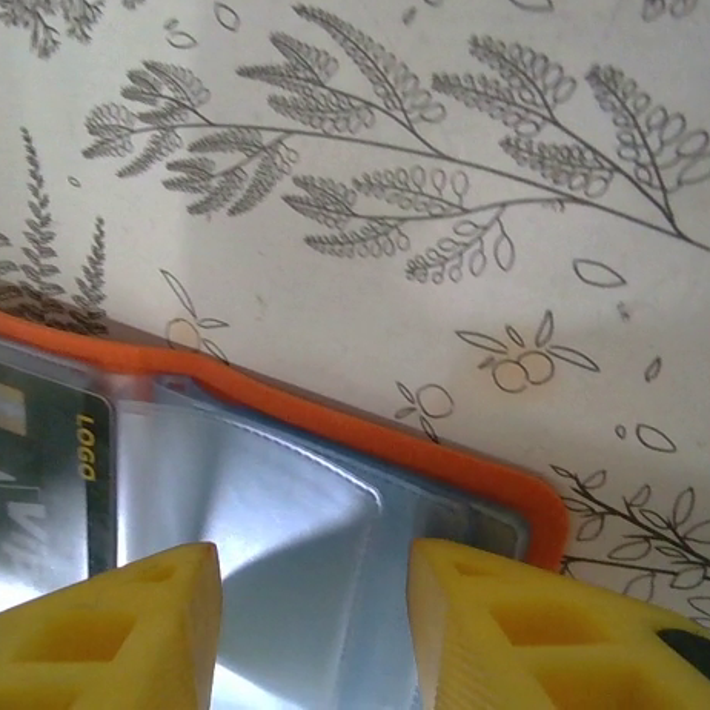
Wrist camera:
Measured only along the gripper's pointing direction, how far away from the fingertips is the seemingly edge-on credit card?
0.040 metres
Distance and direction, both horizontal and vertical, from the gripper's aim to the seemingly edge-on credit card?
left by 0.063 metres / up by 0.001 metres
